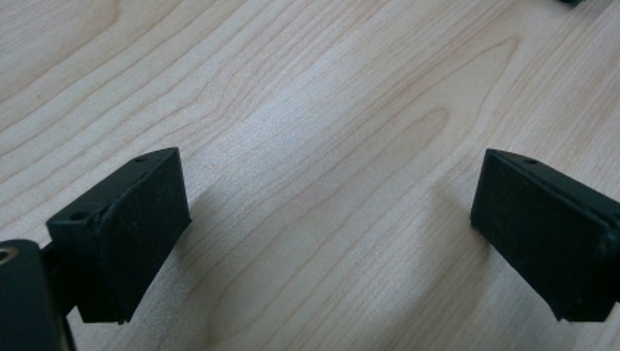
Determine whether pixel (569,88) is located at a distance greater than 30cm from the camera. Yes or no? No.
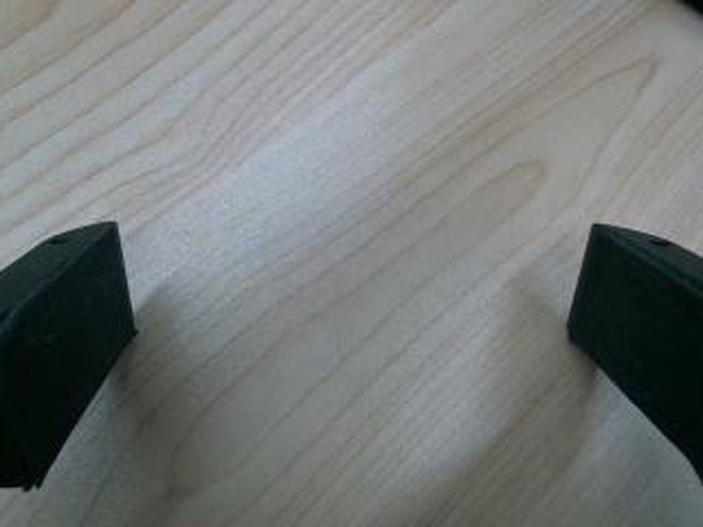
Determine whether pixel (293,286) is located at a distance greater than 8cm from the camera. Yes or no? Yes.
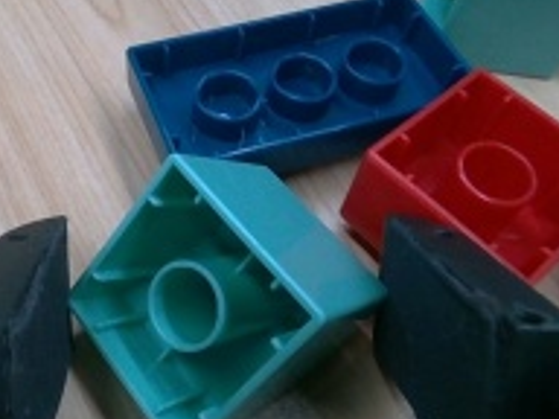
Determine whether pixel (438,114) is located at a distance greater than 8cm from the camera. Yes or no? Yes.
